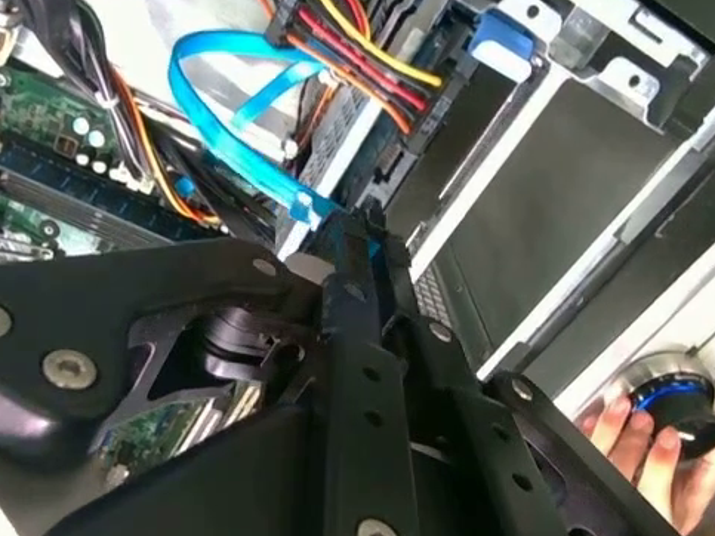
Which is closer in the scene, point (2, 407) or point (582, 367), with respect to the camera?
point (2, 407)

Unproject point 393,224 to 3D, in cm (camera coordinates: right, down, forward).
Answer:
(1.1, -1.4, 19.0)

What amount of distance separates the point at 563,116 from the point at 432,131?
0.125 meters

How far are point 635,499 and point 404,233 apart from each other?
0.109 metres

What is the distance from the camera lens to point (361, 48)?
160 millimetres

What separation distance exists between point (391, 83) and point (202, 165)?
13.3cm

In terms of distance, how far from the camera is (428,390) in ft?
0.357

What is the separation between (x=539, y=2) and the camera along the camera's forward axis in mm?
152

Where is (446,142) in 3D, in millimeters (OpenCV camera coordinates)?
(26, -37, 177)

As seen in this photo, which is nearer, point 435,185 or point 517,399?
point 517,399

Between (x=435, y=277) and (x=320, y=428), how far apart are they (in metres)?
0.231

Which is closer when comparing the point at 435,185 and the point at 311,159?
the point at 435,185

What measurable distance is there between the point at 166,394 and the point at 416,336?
5.1 centimetres

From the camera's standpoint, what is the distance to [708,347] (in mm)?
433

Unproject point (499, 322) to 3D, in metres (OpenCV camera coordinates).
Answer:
(0.060, 0.023, 0.255)

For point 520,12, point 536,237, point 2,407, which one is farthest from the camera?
point 536,237

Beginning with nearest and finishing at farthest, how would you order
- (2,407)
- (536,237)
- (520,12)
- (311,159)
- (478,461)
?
1. (2,407)
2. (478,461)
3. (520,12)
4. (311,159)
5. (536,237)

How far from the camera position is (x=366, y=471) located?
2.80 inches

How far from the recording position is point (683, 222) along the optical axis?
0.564 feet

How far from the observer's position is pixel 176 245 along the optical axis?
0.333 ft

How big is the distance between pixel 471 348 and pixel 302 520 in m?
0.200

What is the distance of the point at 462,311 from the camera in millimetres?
279

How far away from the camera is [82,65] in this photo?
0.763ft
